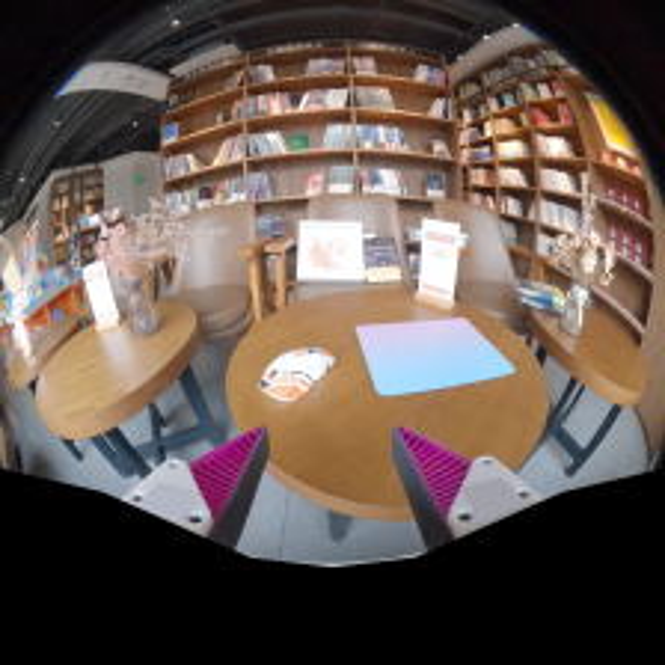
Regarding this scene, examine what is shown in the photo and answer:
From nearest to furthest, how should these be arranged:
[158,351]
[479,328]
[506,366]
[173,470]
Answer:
[173,470] → [506,366] → [158,351] → [479,328]

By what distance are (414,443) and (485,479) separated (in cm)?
5.2

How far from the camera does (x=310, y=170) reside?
1908 mm

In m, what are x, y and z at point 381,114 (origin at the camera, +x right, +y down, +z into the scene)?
(0.380, -1.691, 1.451)

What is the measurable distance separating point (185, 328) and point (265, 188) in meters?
1.683

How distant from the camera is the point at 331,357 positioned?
41.1 centimetres

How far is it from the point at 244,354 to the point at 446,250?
50.3 centimetres

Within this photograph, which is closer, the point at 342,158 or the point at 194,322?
the point at 194,322

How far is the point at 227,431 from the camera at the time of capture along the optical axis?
0.918 metres

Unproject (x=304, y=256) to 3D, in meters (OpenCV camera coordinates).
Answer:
(-0.123, -0.324, 1.094)

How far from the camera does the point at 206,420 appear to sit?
0.747 meters

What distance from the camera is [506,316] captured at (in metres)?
0.793

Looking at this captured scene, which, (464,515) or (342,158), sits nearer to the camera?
(464,515)

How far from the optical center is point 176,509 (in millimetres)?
61

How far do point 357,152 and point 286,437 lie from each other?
6.651ft

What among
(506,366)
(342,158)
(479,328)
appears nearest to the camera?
(506,366)

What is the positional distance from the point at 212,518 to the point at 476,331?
561mm

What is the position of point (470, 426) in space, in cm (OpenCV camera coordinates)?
(18.0, 12.4, 28.9)

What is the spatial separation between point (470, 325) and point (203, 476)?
57.0 centimetres

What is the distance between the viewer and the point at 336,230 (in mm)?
1095

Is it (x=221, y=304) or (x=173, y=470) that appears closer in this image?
(x=173, y=470)

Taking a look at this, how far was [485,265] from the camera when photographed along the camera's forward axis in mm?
1144

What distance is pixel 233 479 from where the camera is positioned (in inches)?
3.68
